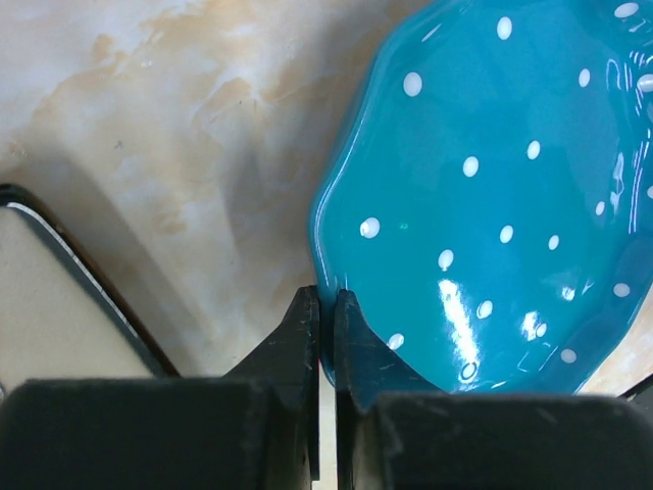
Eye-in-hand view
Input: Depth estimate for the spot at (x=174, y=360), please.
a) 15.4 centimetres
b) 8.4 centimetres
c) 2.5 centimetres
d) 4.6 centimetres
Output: a
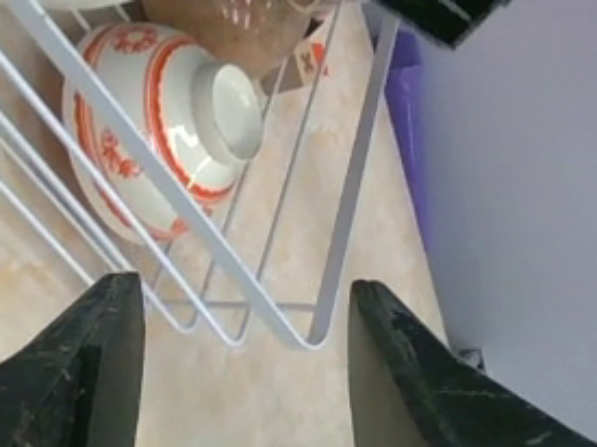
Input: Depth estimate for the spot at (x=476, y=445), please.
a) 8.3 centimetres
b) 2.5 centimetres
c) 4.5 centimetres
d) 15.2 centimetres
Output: a
